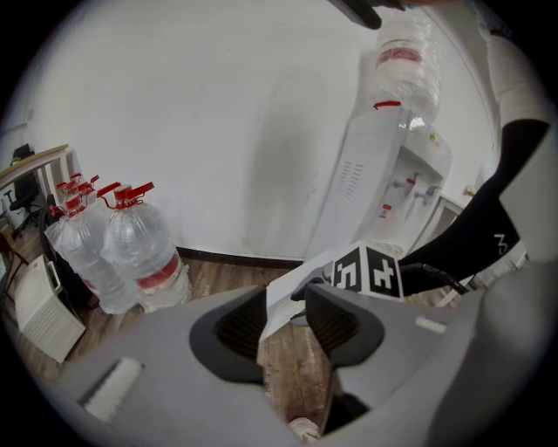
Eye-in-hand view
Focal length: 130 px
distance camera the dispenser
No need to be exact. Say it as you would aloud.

twenty-eight centimetres

